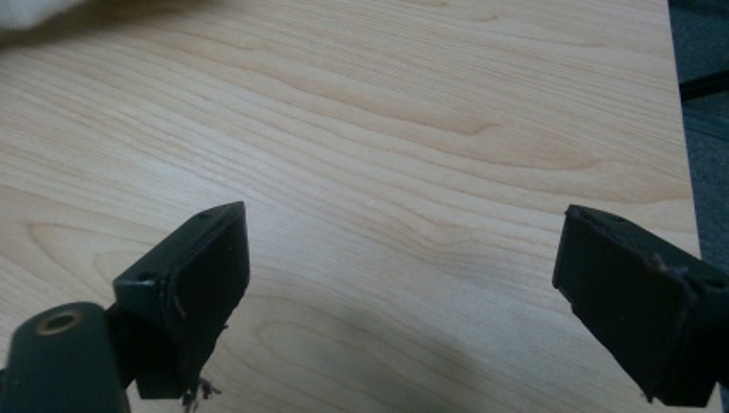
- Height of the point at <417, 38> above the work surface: 0.0 inches
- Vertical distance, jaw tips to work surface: 1.2 inches
